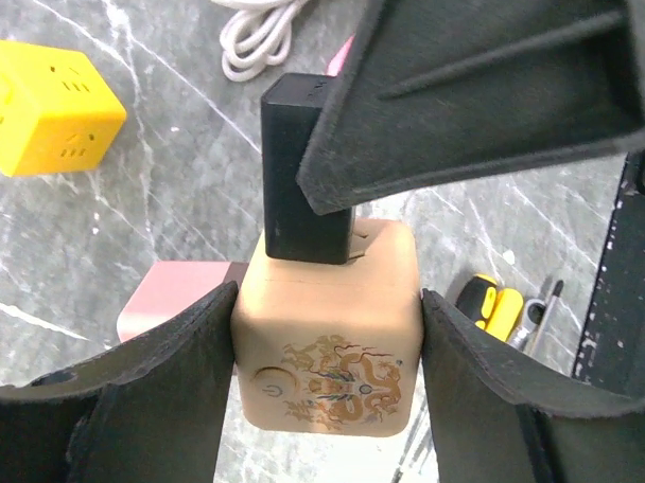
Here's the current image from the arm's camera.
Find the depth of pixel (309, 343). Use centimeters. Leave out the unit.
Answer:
12.8
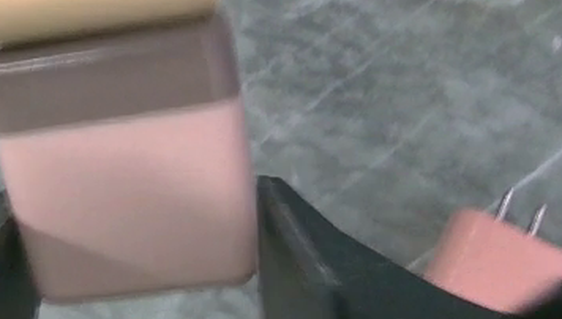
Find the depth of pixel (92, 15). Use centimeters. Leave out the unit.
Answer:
9.5
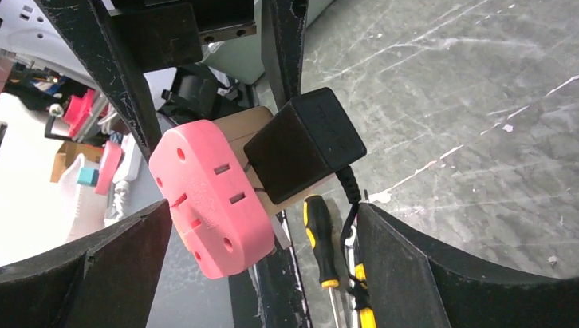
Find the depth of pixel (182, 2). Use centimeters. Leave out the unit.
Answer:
17.0
